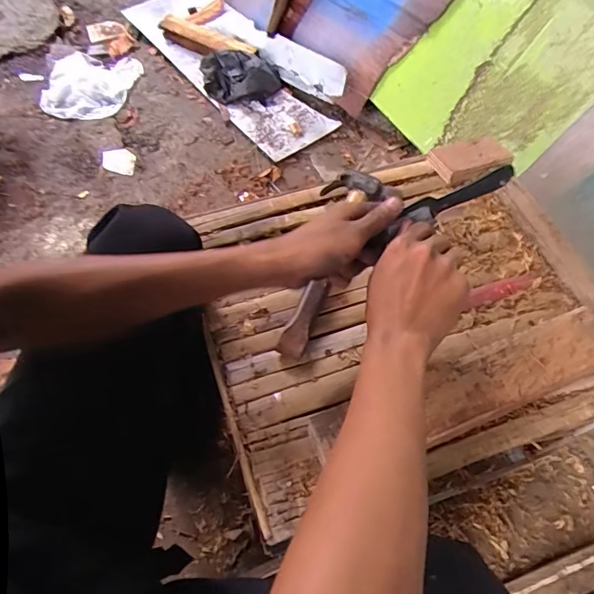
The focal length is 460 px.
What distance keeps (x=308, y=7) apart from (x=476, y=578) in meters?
1.384

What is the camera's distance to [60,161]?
3.911 feet

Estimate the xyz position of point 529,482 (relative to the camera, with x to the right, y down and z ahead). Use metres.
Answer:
(0.398, 0.317, 0.786)

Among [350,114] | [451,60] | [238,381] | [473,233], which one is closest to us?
[238,381]

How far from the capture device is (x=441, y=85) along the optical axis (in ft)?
3.534

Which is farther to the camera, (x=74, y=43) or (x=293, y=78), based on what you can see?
(x=74, y=43)

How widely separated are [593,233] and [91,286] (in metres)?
0.846

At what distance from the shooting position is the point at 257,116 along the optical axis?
4.133ft

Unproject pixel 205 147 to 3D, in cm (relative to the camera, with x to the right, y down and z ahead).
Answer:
(-23.9, -39.2, 122.3)

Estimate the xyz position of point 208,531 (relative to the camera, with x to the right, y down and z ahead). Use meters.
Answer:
(-0.142, 0.378, 0.749)

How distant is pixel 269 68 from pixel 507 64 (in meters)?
0.648

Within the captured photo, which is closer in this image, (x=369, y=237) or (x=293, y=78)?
(x=369, y=237)

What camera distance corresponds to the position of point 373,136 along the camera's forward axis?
1236mm

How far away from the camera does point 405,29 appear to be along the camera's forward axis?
44.36 inches

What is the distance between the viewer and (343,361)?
484 mm

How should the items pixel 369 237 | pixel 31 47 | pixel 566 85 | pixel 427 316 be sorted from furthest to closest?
1. pixel 31 47
2. pixel 566 85
3. pixel 369 237
4. pixel 427 316

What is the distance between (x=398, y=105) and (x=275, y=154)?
1.078 feet

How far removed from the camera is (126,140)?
1.239m

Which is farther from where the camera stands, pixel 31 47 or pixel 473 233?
pixel 31 47

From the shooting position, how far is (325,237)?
37.9 centimetres

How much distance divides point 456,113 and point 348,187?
0.604 m

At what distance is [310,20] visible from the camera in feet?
4.132

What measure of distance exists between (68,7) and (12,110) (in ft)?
1.596
